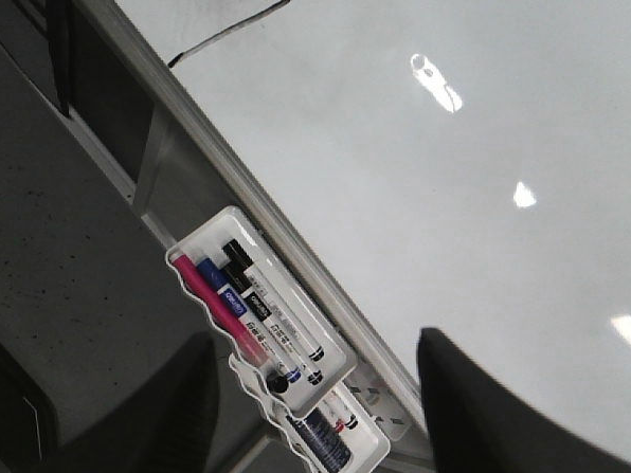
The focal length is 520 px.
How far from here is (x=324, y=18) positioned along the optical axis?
305mm

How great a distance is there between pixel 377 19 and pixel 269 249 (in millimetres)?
252

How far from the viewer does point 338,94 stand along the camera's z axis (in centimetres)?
31.6

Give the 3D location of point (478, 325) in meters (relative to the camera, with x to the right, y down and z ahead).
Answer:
(0.104, 0.057, 0.333)

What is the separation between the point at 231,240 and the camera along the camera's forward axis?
1.632 feet

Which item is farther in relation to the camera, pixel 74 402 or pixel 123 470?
pixel 74 402

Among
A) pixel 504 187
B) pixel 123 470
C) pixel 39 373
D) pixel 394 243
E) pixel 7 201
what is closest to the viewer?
pixel 123 470

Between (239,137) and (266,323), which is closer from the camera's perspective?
(239,137)

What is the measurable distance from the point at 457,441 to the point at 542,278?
24.6 cm

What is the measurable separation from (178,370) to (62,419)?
1070 millimetres

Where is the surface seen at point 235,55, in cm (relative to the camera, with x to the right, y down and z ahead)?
(-5.1, -11.5, 32.9)

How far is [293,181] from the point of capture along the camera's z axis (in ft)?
1.124

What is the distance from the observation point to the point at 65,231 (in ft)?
3.590

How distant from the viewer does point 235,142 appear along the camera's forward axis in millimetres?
348

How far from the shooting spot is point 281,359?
0.488 m

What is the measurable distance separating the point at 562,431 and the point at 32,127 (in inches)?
49.57

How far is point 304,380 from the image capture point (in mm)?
491

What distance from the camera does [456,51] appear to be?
288 mm

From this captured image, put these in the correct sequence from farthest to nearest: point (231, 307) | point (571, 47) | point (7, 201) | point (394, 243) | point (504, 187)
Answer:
point (7, 201)
point (231, 307)
point (394, 243)
point (504, 187)
point (571, 47)

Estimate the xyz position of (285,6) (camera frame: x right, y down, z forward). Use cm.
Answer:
(-1.8, -13.8, 31.0)

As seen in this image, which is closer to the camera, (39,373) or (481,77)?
(481,77)

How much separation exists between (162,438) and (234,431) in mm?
1130

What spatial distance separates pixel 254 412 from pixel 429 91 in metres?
0.996
